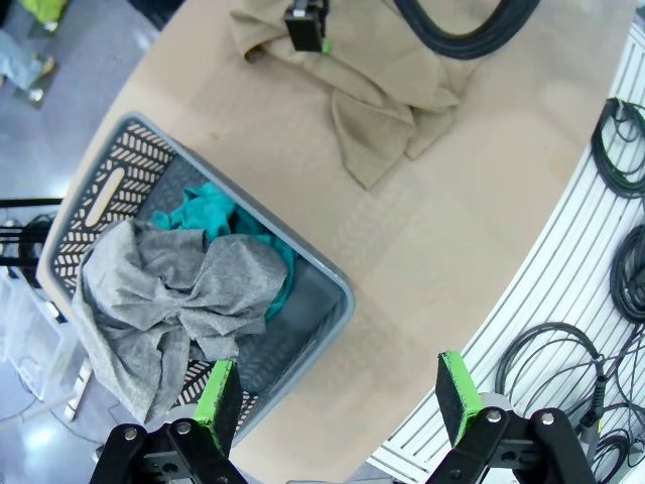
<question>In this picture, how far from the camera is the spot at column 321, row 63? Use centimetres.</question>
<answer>~38 centimeters</answer>
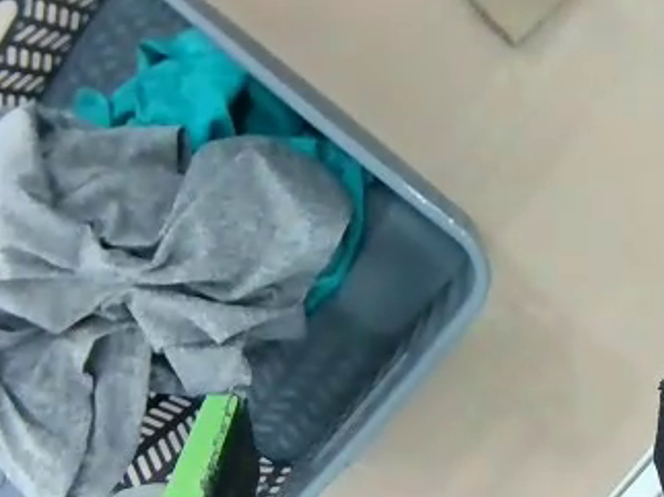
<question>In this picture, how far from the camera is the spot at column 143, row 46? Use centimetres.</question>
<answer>~41 centimeters</answer>
